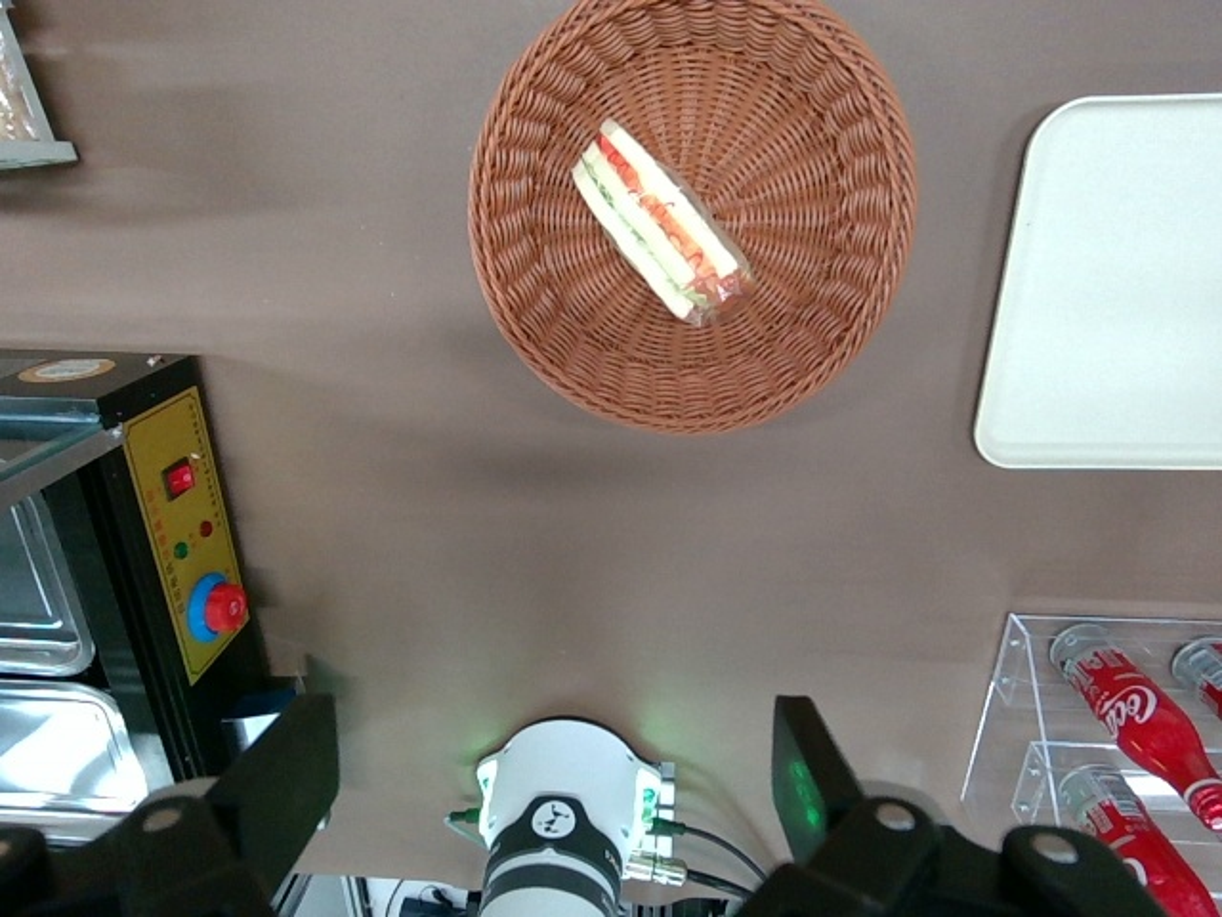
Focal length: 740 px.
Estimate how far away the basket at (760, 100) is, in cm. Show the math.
Real span ≈ 28.9 cm
Edges: (470, 216), (913, 216)
Apparent span = 913 − 470 = 443 px
Depth = focal length × real span ÷ apparent span = 740 × 28.9 ÷ 443 = 48.3 cm
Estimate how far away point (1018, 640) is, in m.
0.663
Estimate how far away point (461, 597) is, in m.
0.692
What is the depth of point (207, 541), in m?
0.628
